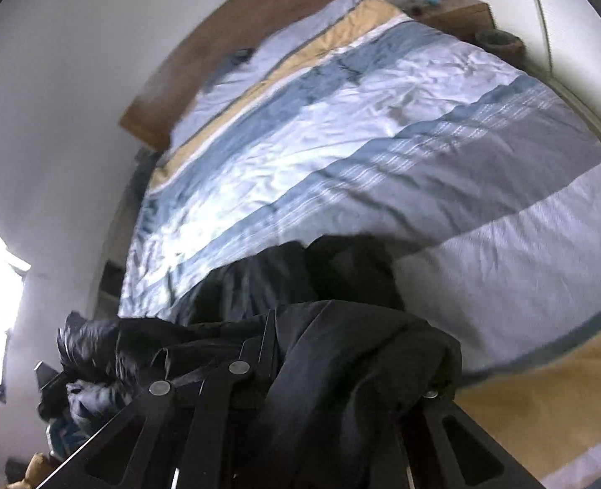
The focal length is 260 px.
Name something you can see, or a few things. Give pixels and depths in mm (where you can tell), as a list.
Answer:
- wooden nightstand (455, 16)
- wooden headboard (226, 49): 1208 mm
- rumpled duvet (372, 133): 513 mm

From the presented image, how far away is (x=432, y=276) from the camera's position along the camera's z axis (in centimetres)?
32.6

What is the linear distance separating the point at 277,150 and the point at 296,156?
0.106 m

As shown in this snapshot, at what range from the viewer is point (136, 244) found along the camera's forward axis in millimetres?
1140

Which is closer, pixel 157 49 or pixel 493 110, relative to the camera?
pixel 493 110

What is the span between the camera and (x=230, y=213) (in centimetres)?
72.4

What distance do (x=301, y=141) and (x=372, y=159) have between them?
0.260 m

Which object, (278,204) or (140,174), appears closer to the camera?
(278,204)

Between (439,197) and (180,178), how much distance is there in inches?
48.25

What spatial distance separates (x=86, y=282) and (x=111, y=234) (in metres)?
0.455

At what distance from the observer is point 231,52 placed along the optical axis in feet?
4.022

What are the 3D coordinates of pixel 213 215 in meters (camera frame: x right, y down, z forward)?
(-0.277, -0.092, 0.784)

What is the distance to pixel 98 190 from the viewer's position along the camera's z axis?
1.582 metres

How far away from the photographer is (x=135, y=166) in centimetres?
189.9

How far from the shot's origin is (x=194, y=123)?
4.351ft

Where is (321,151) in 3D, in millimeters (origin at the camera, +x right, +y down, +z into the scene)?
(51, -223, 592)

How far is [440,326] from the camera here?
29.0cm

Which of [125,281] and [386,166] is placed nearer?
[386,166]
